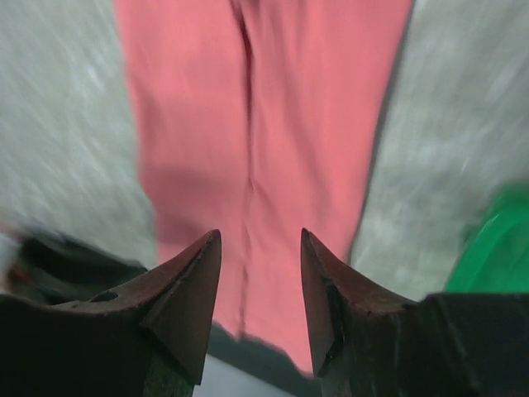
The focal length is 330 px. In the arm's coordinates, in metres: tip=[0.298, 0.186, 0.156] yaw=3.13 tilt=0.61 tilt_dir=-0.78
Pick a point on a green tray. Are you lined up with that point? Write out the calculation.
Green tray: pixel (494, 260)
Where the gripper would land if lowered vertically: (344, 150)
Error right in the image ≈ 0.122 m
Error up in the image ≈ -0.070 m
Image right, in the arm's axes = (cos(yaw), sin(yaw)) = (cos(3.13), sin(3.13)) = (-1.000, 0.012)
Image up, in the arm's axes = (-sin(yaw), cos(yaw)) = (-0.012, -1.000)
Move = error right × image right + error up × image up = 0.122 × (-1.000, 0.012) + (-0.070) × (-0.012, -1.000) = (-0.121, 0.071) m
Goal = tip + move = (0.298, 0.186) + (-0.121, 0.071) = (0.177, 0.257) m
Distance to move = √((-0.121)² + 0.071²) = 0.140 m
Lined up (within 0.02 m)? 0.140 ≥ 0.02, so no
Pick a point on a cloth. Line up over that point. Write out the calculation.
Cloth: pixel (256, 94)
Where the gripper would land if lowered vertically: (344, 150)
Error right in the image ≈ -0.078 m
Error up in the image ≈ 0.037 m
Image right, in the arm's axes = (cos(yaw), sin(yaw)) = (cos(3.13), sin(3.13)) = (-1.000, 0.012)
Image up, in the arm's axes = (-sin(yaw), cos(yaw)) = (-0.012, -1.000)
Move = error right × image right + error up × image up = -0.078 × (-1.000, 0.012) + 0.037 × (-0.012, -1.000) = (0.078, -0.038) m
Goal = tip + move = (0.298, 0.186) + (0.078, -0.038) = (0.376, 0.148) m
Distance to move = √(0.078² + (-0.038)²) = 0.087 m
Lined up to begin with (within 0.02 m)? 0.087 ≥ 0.02, so no
